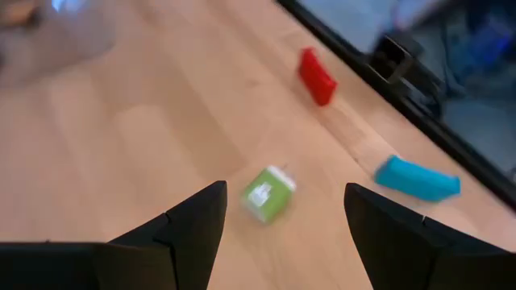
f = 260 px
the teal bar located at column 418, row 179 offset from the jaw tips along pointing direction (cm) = 11.0
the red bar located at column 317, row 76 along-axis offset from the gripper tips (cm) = 20.5
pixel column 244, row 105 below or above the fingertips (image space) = above
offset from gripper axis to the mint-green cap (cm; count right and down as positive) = [-0.4, 5.4]
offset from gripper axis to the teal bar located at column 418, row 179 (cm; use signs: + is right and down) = [12.9, 4.9]
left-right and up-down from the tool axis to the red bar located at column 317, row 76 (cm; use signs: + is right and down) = [5.3, -3.0]
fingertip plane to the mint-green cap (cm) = 9.3
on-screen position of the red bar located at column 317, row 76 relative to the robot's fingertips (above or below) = above
